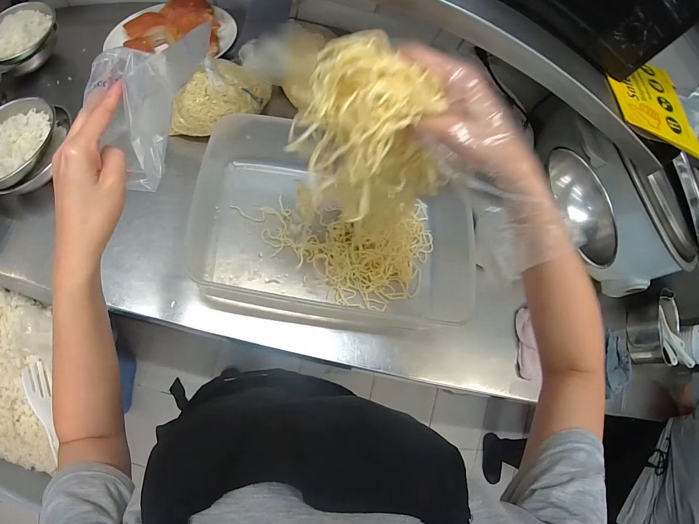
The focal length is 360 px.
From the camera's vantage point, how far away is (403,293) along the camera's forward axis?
1.749 ft

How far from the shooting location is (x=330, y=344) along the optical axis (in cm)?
48.3

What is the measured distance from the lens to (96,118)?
19.9 cm

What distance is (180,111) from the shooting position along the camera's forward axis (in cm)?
46.5

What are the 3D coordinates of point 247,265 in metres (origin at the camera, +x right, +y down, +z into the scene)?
(-0.138, 0.003, 0.478)

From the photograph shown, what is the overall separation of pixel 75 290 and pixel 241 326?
26.7 centimetres

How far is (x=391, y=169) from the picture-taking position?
0.943 ft

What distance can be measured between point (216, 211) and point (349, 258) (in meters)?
0.201

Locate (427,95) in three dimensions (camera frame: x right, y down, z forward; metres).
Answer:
(0.059, -0.116, 0.230)

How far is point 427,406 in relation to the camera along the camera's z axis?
132.2 cm

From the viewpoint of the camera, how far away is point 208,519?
0.516ft

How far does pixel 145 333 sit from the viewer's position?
107.8cm

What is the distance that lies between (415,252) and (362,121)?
1.142ft

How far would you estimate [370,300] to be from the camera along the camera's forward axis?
514mm

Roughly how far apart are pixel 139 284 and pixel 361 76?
385 mm

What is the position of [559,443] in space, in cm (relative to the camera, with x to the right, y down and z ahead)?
(17.3, 12.8, 22.2)

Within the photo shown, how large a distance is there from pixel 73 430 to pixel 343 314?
1.209 feet
